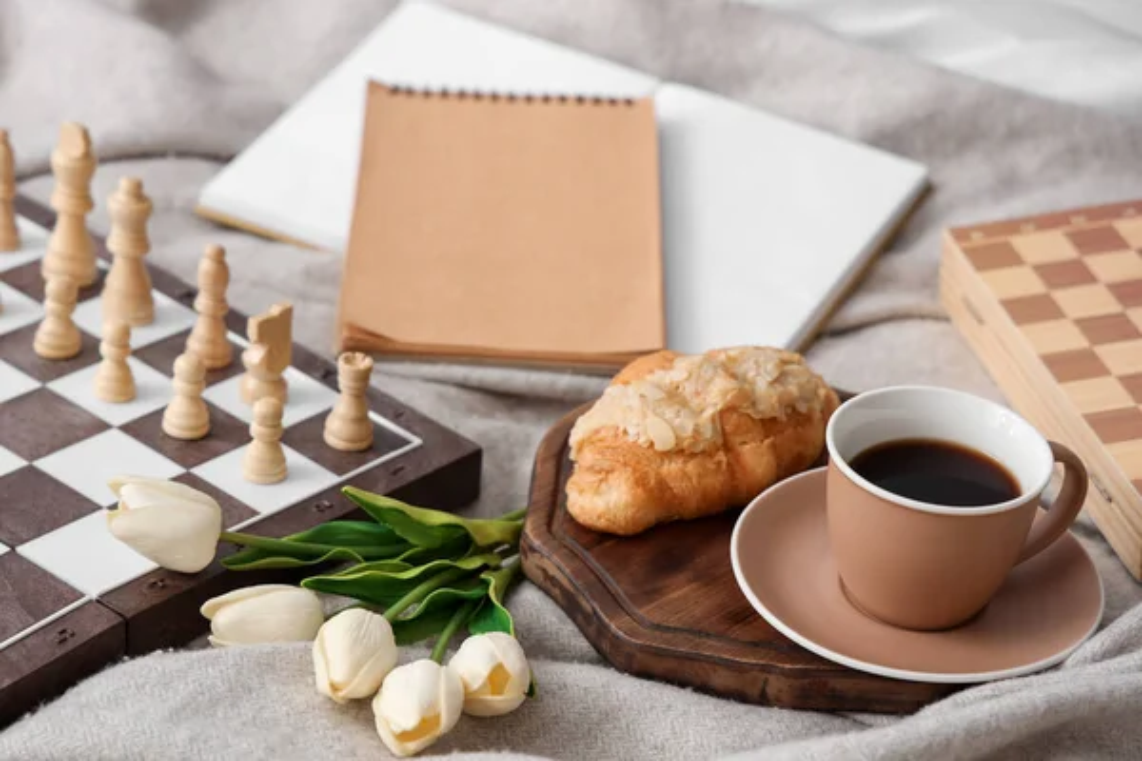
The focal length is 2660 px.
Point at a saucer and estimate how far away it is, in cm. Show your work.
Position in the image: (889, 651)
Endpoints: (733, 560), (1087, 636)
Apparent span = sqrt((1087 - 733)**2 + (636 - 560)**2) = 362 px
Real span ~ 14.4 cm
Distance = focal length * real span / apparent span = 2660 * 14.4 / 362 = 105.8 cm
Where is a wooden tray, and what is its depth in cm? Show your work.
Position in the image: (680, 607)
Endpoints: (528, 516), (912, 710)
Apparent span = sqrt((912 - 528)**2 + (710 - 516)**2) = 430 px
Real span ~ 17.1 cm
Distance = focal length * real span / apparent span = 2660 * 17.1 / 430 = 105.8 cm
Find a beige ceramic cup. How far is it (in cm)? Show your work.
Position in the image: (939, 537)
Endpoints: (836, 562), (1059, 444)
Apparent span = sqrt((1059 - 836)**2 + (562 - 444)**2) = 252 px
Real span ~ 9.7 cm
Distance = focal length * real span / apparent span = 2660 * 9.7 / 252 = 102.4 cm
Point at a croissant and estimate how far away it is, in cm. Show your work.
Position in the image: (693, 436)
Endpoints: (568, 484), (828, 387)
Apparent span = sqrt((828 - 568)**2 + (484 - 387)**2) = 278 px
Real span ~ 11.5 cm
Distance = focal length * real span / apparent span = 2660 * 11.5 / 278 = 110.0 cm
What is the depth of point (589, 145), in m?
1.41
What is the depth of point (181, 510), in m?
1.04
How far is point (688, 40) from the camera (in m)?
1.51
